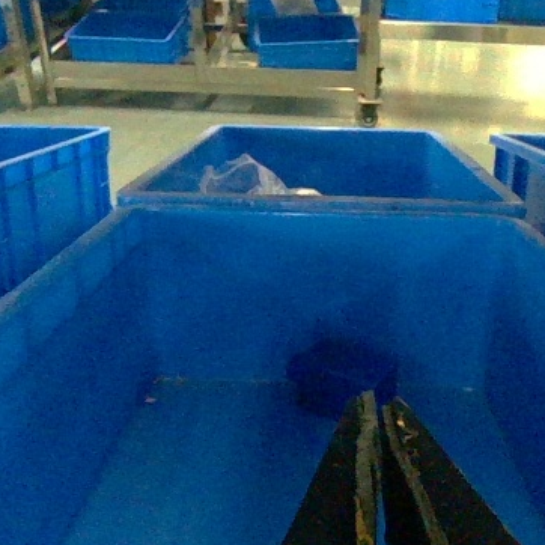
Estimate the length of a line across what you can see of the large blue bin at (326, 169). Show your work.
Physical span ≈ 34.0 cm
Edge pixels: (161, 164), (486, 174)
Span in pixels = √((486 - 161)² + (174 - 164)²) = 325 px
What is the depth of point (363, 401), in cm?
10.6
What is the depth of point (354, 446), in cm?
8.8
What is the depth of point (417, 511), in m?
0.076
